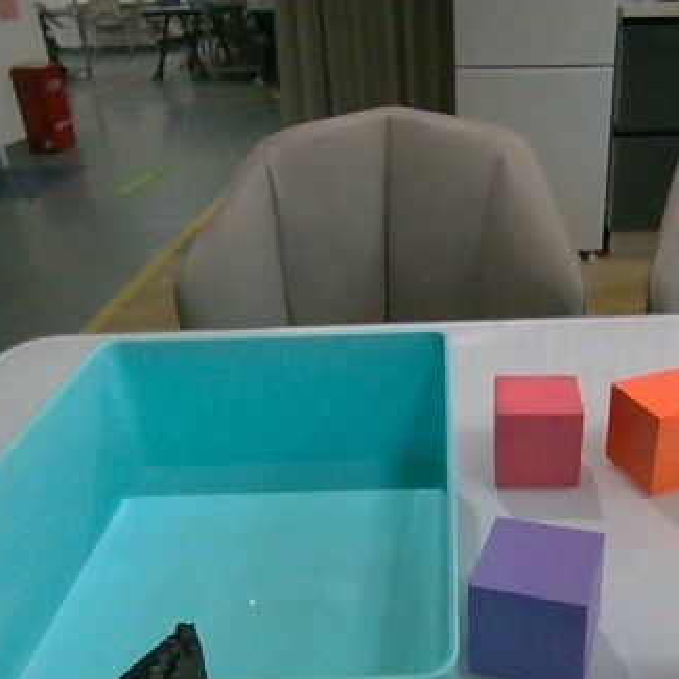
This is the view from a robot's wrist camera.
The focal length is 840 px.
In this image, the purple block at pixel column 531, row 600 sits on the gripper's right.
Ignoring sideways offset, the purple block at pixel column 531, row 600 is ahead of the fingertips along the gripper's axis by 22.5 centimeters.
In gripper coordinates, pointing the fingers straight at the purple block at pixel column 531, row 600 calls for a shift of 3.1 centimeters to the right and 18.9 centimeters down.
